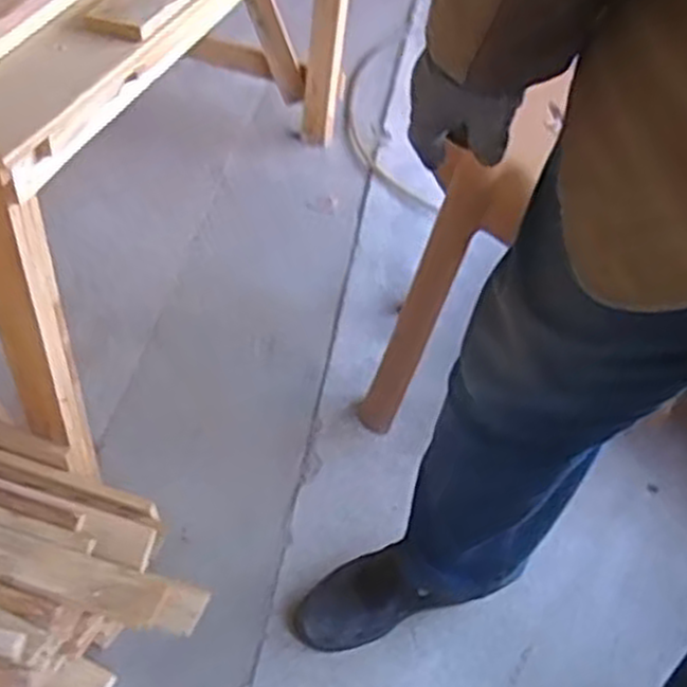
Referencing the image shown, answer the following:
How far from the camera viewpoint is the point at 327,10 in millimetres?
1822

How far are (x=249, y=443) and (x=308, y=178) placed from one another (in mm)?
719

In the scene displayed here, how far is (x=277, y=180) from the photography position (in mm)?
1806

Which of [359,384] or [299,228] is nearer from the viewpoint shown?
[359,384]

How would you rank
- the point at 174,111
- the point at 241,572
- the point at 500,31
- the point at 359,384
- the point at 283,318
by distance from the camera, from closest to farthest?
the point at 500,31
the point at 241,572
the point at 359,384
the point at 283,318
the point at 174,111

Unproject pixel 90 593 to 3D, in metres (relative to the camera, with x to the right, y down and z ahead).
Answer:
(-0.281, 0.278, 0.904)

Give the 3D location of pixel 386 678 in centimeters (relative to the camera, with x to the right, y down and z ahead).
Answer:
(5.4, 42.2, 103.0)

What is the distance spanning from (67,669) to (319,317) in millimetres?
768

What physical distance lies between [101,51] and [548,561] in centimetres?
87.1

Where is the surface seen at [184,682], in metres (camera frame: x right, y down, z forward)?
(-0.199, 0.424, 1.013)

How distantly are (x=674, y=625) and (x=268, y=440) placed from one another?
0.642m

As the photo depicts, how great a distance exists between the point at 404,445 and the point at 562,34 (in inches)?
31.47

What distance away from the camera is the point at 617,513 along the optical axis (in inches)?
49.87

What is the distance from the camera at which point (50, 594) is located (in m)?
0.892

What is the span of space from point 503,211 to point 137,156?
0.939 m

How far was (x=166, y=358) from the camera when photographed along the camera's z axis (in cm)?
140.6

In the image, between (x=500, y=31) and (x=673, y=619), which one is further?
(x=673, y=619)

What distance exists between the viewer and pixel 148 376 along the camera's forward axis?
137.0 centimetres

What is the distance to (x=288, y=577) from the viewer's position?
3.718ft

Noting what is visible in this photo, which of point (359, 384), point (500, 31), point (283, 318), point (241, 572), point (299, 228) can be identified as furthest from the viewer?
point (299, 228)

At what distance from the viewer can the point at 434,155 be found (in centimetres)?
70.1

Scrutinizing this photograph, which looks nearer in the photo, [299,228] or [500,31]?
[500,31]

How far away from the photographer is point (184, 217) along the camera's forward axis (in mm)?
1658
